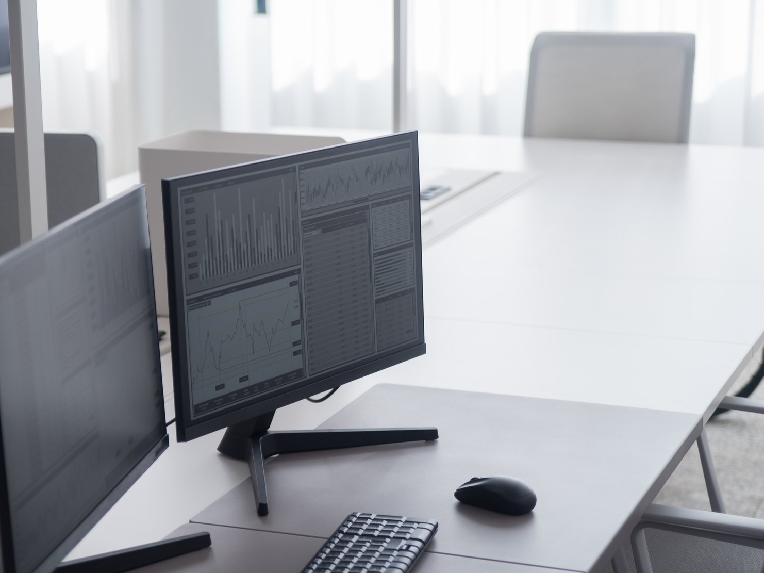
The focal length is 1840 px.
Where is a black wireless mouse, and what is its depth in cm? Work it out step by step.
Location: (498, 494)
Opposite edges: (455, 489), (537, 500)
Size in the image = sqrt((537 - 455)^2 + (500 - 489)^2) = 83 px
Physical size ≈ 10.0 cm
Distance = focal length * physical size / size in the image = 1840 * 10.0 / 83 = 221.7 cm
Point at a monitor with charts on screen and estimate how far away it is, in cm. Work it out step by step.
Location: (293, 290)
Opposite edges: (225, 452), (358, 143)
Size in the image = sqrt((358 - 225)^2 + (452 - 143)^2) = 336 px
Physical size ≈ 42.2 cm
Distance = focal length * physical size / size in the image = 1840 * 42.2 / 336 = 231.1 cm
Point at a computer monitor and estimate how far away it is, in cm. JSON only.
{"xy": [69, 410], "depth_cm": 190.1}
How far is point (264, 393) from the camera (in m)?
2.293
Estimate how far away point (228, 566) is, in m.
2.087
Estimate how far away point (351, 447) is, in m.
2.422
